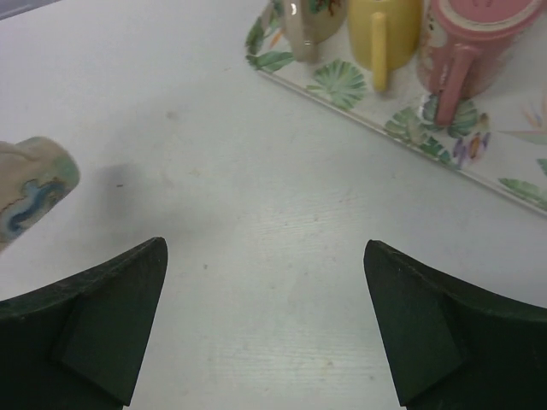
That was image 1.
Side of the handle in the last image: right.
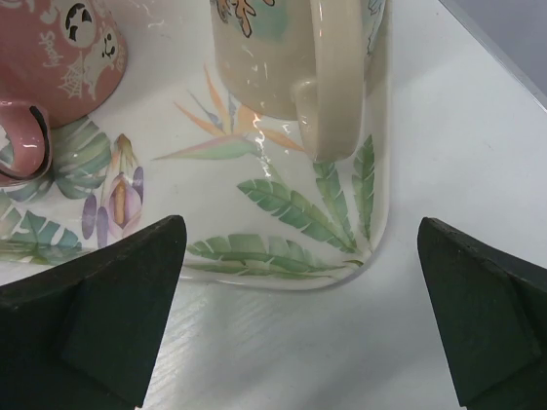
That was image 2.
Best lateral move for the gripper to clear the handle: right.
